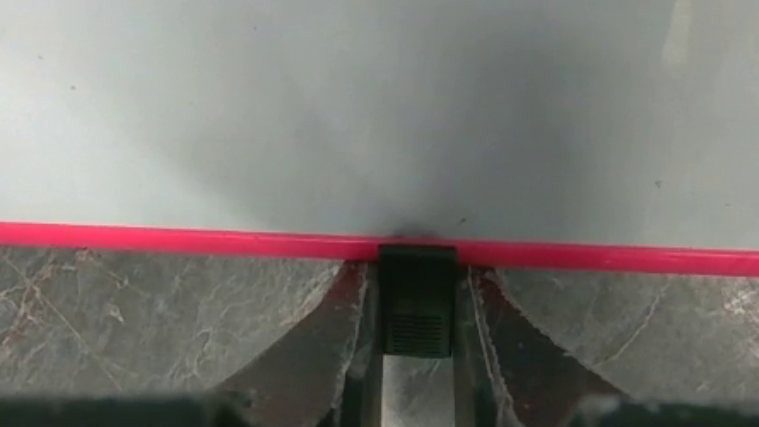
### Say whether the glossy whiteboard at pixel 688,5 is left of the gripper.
no

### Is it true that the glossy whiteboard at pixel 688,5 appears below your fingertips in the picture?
no

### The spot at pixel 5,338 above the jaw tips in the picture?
no

